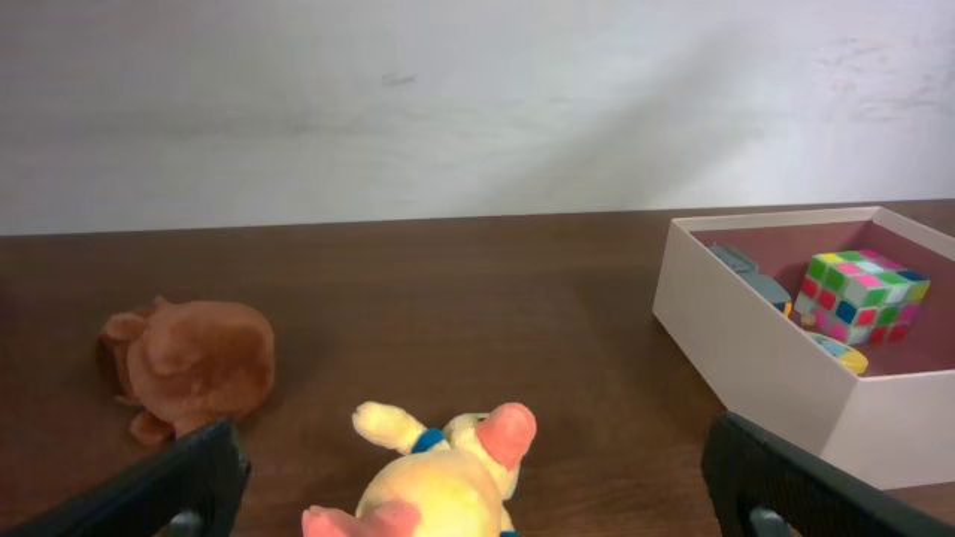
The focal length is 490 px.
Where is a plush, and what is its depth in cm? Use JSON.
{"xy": [190, 349], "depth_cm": 28.8}
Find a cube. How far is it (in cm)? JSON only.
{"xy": [860, 291], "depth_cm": 36.5}
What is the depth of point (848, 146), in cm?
62.0
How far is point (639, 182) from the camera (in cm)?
61.4
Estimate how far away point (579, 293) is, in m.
0.462
